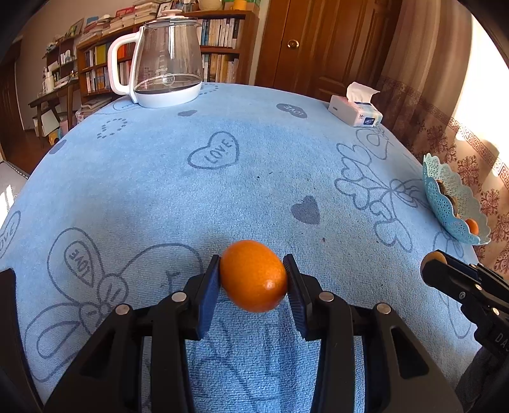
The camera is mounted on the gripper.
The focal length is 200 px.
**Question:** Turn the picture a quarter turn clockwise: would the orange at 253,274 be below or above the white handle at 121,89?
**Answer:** Below

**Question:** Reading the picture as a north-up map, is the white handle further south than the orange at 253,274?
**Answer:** No

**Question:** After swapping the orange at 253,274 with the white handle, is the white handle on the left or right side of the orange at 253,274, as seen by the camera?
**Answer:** Right

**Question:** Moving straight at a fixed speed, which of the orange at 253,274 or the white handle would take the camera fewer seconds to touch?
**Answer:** The orange

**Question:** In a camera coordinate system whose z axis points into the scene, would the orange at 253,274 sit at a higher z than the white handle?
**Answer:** No

